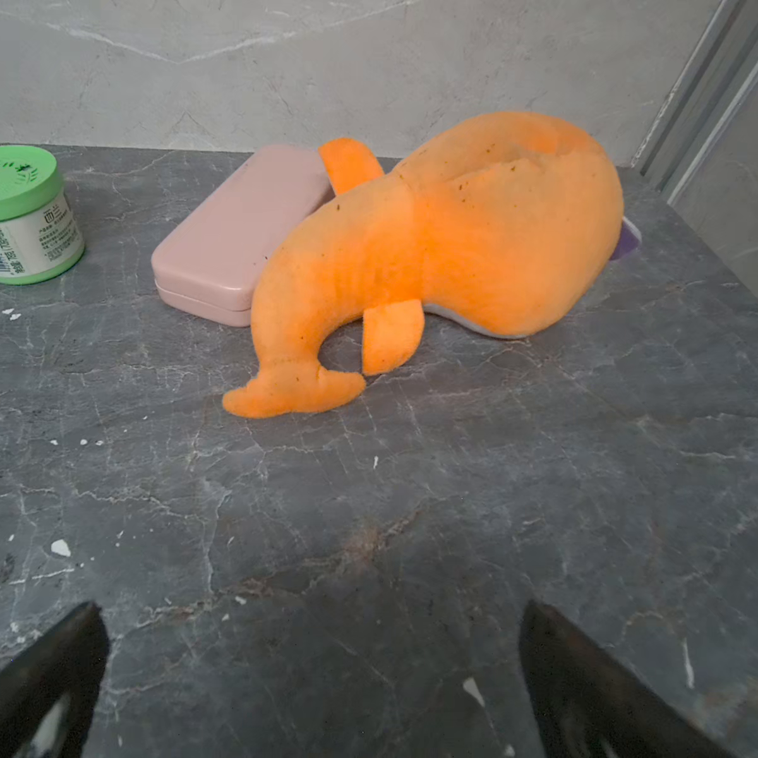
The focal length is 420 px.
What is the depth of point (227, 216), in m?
0.261
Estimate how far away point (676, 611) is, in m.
0.162
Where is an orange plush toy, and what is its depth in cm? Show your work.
Position in the image: (445, 256)
Edges: (251, 305), (615, 169)
Span in the image = √((615 − 251)² + (305 − 169)²) = 389 px
Actual span ≈ 18.0 cm
Depth = focal length × actual span / span in the image = 420 × 18.0 / 389 = 19.4 cm
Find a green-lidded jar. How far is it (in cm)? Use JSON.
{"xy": [5, 213], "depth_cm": 22.6}
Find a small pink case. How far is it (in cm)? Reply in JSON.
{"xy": [236, 230], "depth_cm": 25.3}
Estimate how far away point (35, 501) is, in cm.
17.9
